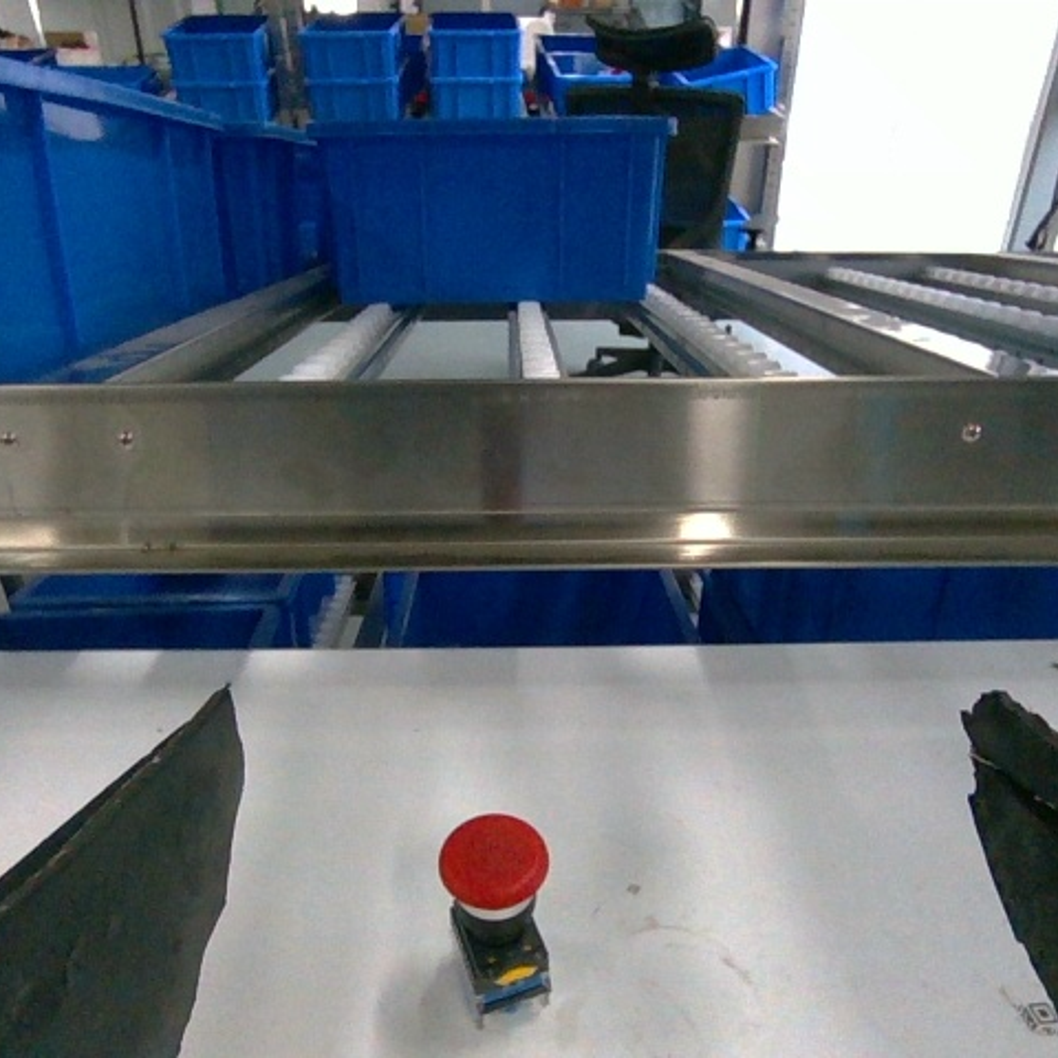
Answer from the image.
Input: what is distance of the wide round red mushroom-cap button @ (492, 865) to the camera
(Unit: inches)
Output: It's 12.0 in away.
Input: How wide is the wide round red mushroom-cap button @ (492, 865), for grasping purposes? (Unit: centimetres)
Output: I'd put it at 3.7 cm.
